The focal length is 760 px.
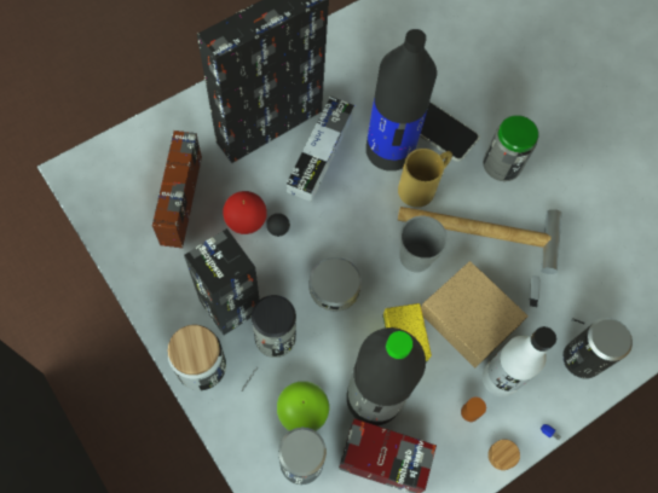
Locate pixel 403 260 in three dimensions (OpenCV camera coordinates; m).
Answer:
(0.123, 0.023, 1.255)

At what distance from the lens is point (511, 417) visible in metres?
1.189

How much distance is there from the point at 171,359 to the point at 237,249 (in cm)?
19.0

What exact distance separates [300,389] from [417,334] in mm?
212

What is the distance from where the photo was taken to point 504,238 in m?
1.293

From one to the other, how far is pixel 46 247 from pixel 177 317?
46.42 inches

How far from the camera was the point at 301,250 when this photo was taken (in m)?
1.285

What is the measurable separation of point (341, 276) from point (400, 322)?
4.76 inches

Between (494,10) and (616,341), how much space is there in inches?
28.48

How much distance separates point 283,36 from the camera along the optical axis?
1.128 metres

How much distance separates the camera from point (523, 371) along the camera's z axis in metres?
1.068

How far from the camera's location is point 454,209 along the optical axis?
1.328 meters

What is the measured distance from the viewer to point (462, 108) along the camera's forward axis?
1.412 m

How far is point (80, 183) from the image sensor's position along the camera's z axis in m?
1.317

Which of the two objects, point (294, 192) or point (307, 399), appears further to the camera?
point (294, 192)

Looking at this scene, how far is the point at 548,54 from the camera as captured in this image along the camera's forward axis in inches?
57.80

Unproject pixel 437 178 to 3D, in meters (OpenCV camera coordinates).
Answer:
(0.177, -0.112, 1.249)

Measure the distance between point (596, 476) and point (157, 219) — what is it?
146.6cm

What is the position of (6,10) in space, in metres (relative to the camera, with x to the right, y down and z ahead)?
(-1.091, -0.800, 2.575)
